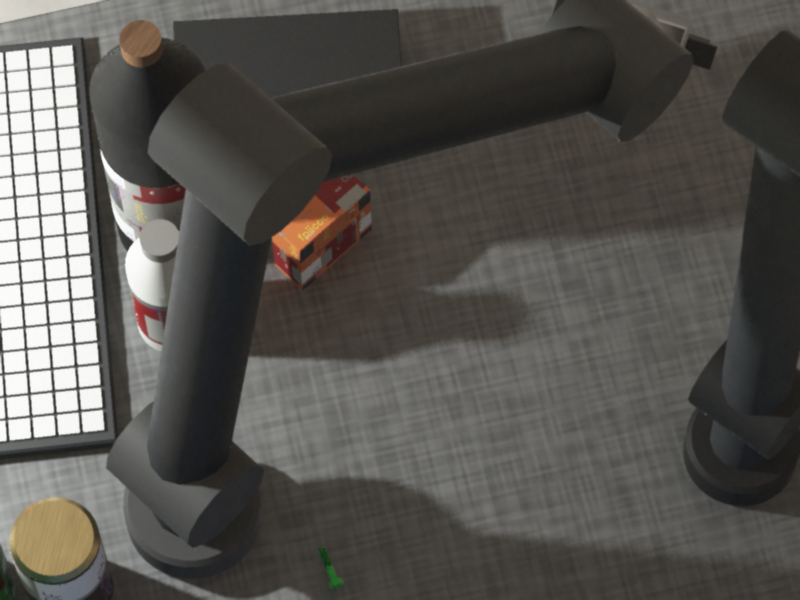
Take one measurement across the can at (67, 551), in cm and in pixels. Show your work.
Actual size ≈ 6.4 cm
Endpoints: (16, 566), (101, 542)
Apparent size = √((101 − 16)² + (566 − 542)²) = 88 px
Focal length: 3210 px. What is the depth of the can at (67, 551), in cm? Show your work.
Distance from the camera = focal length × actual size / apparent size = 3210 × 6.4 / 88 = 233.5 cm
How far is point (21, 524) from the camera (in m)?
2.35
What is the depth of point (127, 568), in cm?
246.3
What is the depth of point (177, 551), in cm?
243.1
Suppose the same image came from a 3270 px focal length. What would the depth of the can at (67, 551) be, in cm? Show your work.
Distance from the camera = focal length × actual size / apparent size = 3270 × 6.4 / 88 = 237.8 cm
